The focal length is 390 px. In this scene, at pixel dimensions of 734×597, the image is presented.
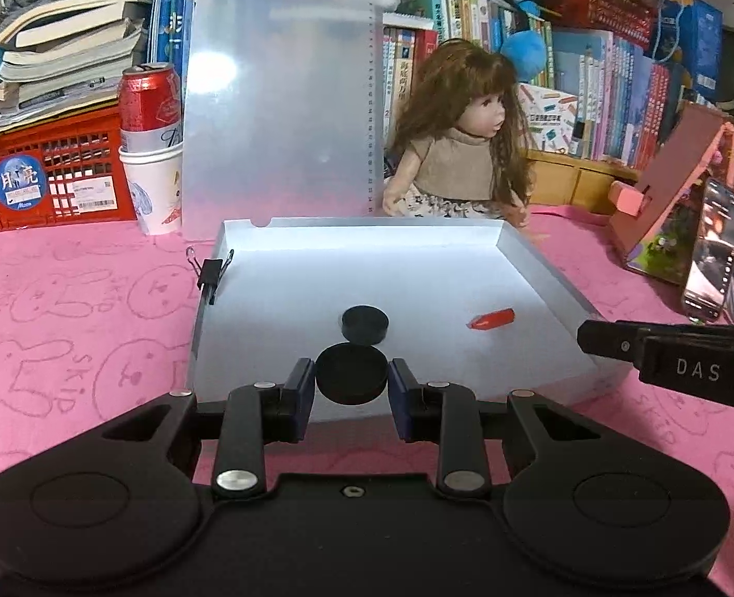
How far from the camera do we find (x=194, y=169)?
35.9 cm

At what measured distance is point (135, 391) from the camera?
0.712 feet

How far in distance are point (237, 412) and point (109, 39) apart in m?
0.440

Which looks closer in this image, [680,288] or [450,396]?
[450,396]

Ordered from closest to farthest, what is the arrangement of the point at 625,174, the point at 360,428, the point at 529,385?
the point at 360,428 → the point at 529,385 → the point at 625,174

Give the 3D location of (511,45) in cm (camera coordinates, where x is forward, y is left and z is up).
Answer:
(43.1, -20.6, 34.8)

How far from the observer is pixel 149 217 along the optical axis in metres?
0.369

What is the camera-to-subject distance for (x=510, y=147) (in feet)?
1.376

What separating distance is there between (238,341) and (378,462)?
0.424ft

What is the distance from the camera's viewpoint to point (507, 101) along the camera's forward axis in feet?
1.280

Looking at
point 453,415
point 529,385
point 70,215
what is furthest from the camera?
point 70,215

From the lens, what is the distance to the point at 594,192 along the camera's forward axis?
1.809 ft

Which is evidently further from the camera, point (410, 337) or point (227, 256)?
point (227, 256)

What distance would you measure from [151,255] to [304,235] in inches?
6.30

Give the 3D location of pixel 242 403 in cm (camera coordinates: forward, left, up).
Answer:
(8.9, 3.0, -2.6)

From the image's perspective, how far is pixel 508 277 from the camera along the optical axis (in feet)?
1.229

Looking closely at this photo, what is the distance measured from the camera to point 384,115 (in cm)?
43.1

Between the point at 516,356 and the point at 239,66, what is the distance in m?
0.395

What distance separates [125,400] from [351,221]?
0.263 meters

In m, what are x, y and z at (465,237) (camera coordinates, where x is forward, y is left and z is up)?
(0.409, -0.107, 0.065)

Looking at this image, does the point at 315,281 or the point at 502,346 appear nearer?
the point at 502,346

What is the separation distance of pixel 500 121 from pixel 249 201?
0.958 ft

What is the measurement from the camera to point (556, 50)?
490 mm
